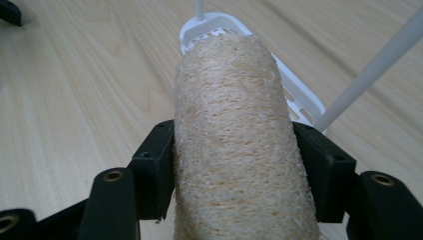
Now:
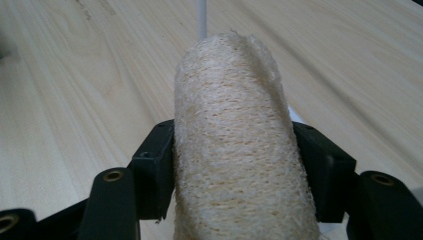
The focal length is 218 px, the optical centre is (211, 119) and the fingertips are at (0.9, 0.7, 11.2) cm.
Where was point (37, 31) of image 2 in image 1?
[53, 3]
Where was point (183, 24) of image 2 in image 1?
out of view
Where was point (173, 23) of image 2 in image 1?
out of view
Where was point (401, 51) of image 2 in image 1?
[384, 13]
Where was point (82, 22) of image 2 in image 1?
out of view
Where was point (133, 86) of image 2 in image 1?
[138, 45]
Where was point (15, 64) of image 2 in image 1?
[35, 29]
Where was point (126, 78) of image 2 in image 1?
[132, 39]
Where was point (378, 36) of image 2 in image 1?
[364, 1]
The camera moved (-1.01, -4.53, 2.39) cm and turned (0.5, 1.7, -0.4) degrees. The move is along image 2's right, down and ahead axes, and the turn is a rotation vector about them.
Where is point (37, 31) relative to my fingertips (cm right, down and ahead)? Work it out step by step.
In image 1: (53, 3)
Lens distortion: small
Corrected for the turn = (53, 3) rotated by (-0.5, -1.7, 0.4) degrees = (45, 2)
Disparity in y = 2 - 31 = -29 px
Pixels from centre = 2 - 119 = -117 px
Depth = (focal length * move down - pixels from centre * move ahead) / disparity = (218 * (-4.53) - (-117) * 2.39) / (-29) = (-987.54 - (-279.63)) / (-29) = -707.91 / (-29) = 24.4 cm
Right of the camera: about -19.7 cm
Down from the camera: about -10.0 cm
Offset = (right, down, depth) - fingertips = (-19.7, -10.0, 24.4) - (0.9, 0.7, 11.2) = (-20.6, -10.7, 13.2) cm
Between the fingers? no
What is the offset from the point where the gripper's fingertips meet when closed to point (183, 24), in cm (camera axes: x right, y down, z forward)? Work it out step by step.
In image 1: out of view, so can't triangulate
Depth: about 24.2 cm
Right of the camera = (x - centre x) * depth / focal length = (183 - 211) * 24.2 / 218 = -3.1 cm
Down from the camera = (y - centre y) * depth / focal length = (24 - 119) * 24.2 / 218 = -10.5 cm
Offset = (right, down, depth) - fingertips = (-3.1, -10.5, 24.2) - (0.9, 0.7, 11.2) = (-4.0, -11.2, 13.0) cm
Between the fingers? no
